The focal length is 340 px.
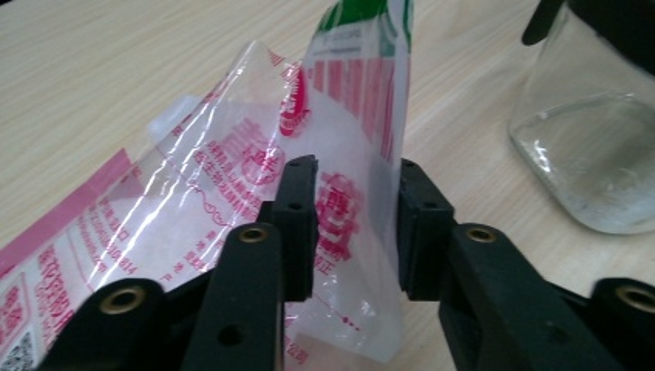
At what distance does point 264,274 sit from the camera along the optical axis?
2.42 inches

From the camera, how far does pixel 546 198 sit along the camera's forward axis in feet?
0.48

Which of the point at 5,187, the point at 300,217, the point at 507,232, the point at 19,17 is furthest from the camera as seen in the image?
the point at 19,17

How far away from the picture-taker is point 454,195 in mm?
154

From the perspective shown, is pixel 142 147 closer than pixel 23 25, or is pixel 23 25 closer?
pixel 142 147

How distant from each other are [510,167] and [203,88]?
0.19 meters

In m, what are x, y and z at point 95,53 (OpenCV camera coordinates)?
(-0.181, -0.103, 0.259)

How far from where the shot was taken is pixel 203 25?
0.859ft

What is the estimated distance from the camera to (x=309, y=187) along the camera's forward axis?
8.6 cm

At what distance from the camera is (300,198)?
81 millimetres

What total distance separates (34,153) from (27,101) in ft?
0.20

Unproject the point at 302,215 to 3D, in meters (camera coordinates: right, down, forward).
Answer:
(-0.006, 0.007, 0.076)

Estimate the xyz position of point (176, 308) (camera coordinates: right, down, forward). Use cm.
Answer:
(-2.8, 2.3, 6.3)

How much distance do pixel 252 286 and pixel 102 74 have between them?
257 millimetres

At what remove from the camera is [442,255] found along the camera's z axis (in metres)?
0.08

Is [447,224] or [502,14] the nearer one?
[447,224]

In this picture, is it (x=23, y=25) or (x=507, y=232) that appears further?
(x=23, y=25)

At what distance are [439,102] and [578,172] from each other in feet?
0.24

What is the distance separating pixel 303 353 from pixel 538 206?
116 millimetres

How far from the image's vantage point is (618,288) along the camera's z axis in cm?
5.9

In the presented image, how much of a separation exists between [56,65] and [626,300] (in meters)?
0.35

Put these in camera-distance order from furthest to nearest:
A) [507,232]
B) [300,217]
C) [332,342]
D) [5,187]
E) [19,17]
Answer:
[19,17]
[5,187]
[507,232]
[332,342]
[300,217]

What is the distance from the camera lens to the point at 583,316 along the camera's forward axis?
60 mm
